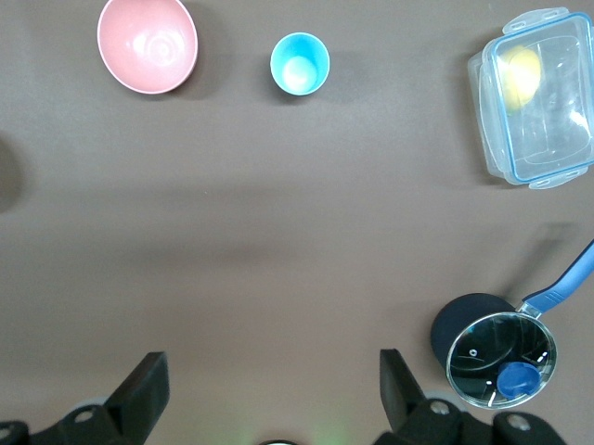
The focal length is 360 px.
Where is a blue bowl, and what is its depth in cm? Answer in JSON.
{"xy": [300, 59], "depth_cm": 53.2}
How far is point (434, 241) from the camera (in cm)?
60.2
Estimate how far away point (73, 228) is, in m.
0.598
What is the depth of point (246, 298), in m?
0.626
